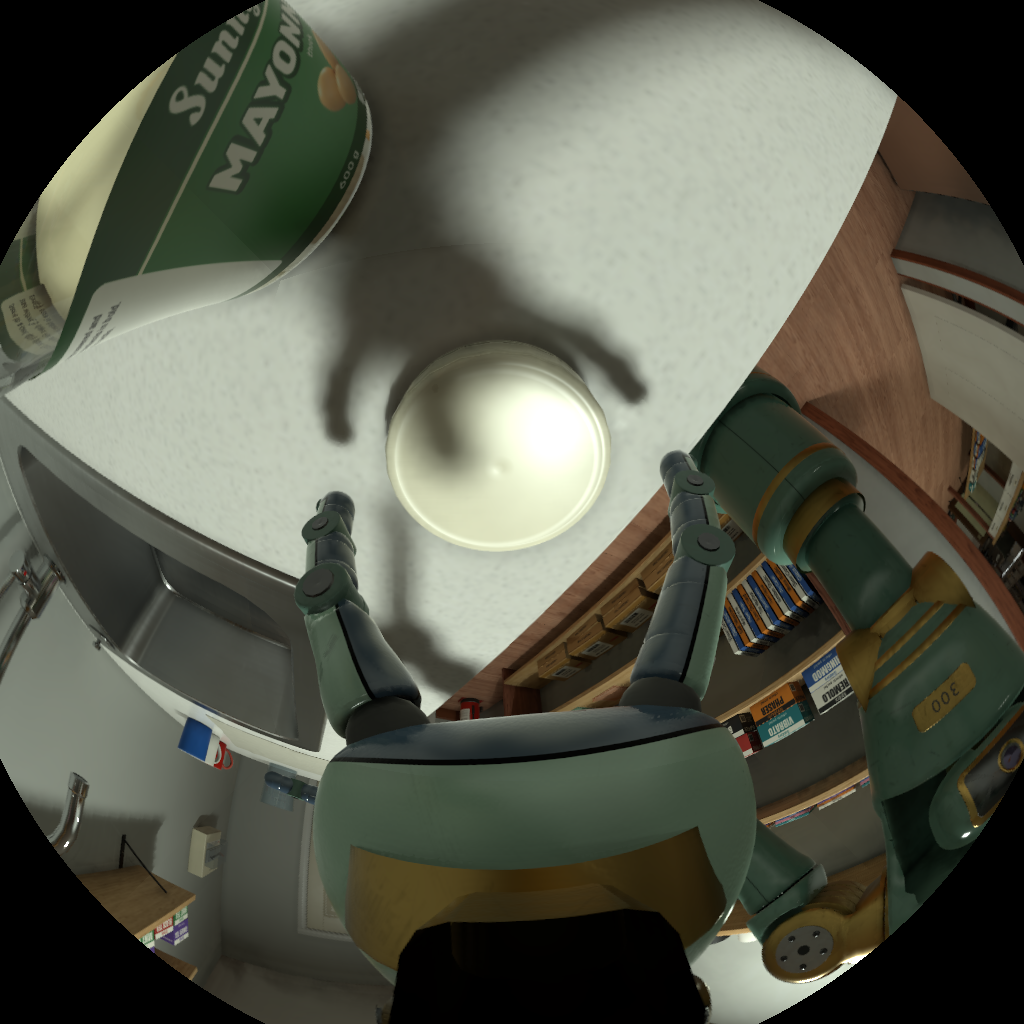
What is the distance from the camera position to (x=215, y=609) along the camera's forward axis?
1.462 ft

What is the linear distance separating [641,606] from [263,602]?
1.431 metres

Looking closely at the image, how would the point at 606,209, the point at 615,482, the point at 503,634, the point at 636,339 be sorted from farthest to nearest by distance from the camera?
the point at 503,634
the point at 615,482
the point at 636,339
the point at 606,209

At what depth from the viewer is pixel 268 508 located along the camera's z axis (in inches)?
4.88

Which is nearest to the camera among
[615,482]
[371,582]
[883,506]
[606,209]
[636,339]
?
[606,209]

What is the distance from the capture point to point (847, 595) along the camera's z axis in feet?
0.690

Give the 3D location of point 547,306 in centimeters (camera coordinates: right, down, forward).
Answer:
(1.0, -6.0, 8.7)

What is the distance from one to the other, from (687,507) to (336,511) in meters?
0.086

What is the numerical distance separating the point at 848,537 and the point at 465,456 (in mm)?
370

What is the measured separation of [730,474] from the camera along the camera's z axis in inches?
14.27

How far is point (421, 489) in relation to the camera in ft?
0.342

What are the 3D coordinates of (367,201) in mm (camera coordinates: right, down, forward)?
(-41, -88, 62)

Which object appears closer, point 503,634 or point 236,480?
point 236,480

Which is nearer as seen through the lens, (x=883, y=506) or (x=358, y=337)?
(x=358, y=337)

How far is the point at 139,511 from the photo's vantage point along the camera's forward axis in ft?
0.367

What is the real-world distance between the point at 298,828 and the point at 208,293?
107.03 inches

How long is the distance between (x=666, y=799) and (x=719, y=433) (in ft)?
1.510

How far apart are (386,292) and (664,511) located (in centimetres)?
141.7

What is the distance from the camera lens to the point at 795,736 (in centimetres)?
65.7

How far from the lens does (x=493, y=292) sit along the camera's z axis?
8.4 cm

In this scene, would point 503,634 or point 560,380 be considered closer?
point 560,380

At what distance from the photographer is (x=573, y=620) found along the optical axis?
5.757ft

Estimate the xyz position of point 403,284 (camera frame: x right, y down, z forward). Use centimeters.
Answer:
(-3.1, -6.6, 8.0)
